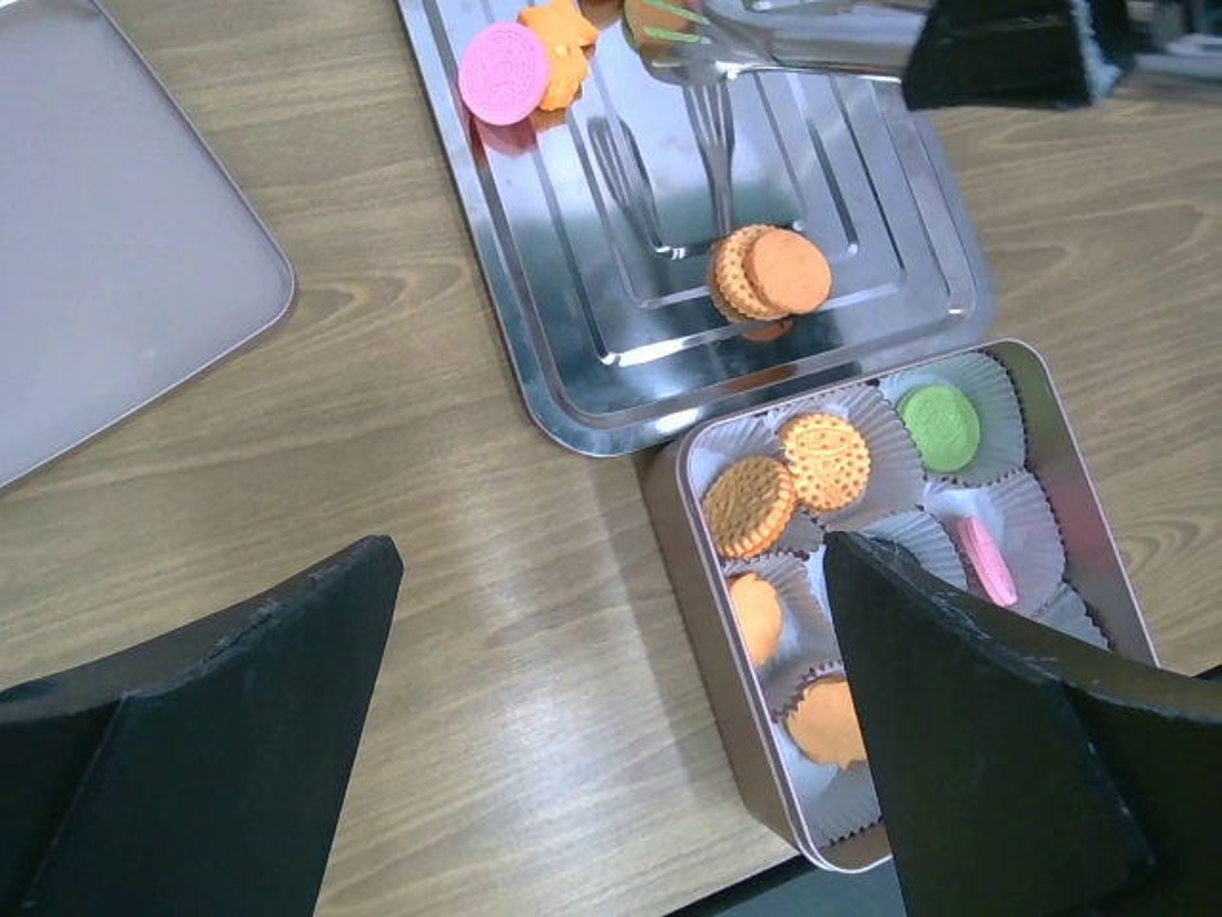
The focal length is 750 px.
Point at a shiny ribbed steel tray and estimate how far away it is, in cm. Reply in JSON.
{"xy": [596, 211], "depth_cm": 36.5}
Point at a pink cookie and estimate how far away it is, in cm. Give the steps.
Position in the image: (503, 71)
Endpoints: (461, 74), (548, 74)
Apparent size = 548 − 461 = 87 px
True size ≈ 4.1 cm
Distance from the camera = focal length × true size / apparent size = 750 × 4.1 / 87 = 35.3 cm
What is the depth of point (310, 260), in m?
0.33
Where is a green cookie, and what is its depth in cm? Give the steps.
Position in the image: (940, 415)
Endpoints: (924, 387), (964, 465)
Apparent size = √((964 − 924)² + (465 − 387)²) = 88 px
True size ≈ 4.5 cm
Distance from the camera = focal length × true size / apparent size = 750 × 4.5 / 88 = 38.4 cm
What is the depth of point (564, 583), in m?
0.34
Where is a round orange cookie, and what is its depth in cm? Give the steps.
Position in the image: (825, 447)
Endpoints: (813, 413), (845, 507)
Apparent size = √((845 − 813)² + (507 − 413)²) = 99 px
True size ≈ 4.8 cm
Distance from the camera = focal length × true size / apparent size = 750 × 4.8 / 99 = 36.4 cm
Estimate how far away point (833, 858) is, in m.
0.30
